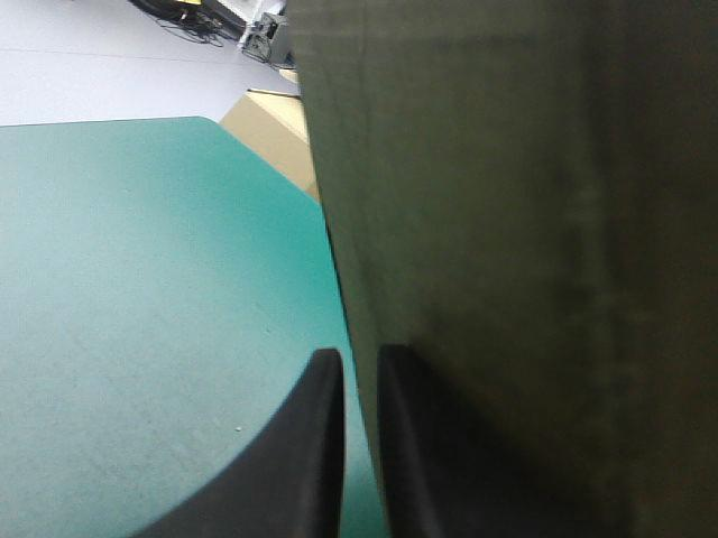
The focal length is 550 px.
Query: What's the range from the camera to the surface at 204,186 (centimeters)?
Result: 77.5
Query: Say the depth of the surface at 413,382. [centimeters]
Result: 9.7
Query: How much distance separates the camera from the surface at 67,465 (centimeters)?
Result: 37.2
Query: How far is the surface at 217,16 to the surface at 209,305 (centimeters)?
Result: 332.1
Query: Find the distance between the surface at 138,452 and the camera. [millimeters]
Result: 400
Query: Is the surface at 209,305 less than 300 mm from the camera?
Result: nope
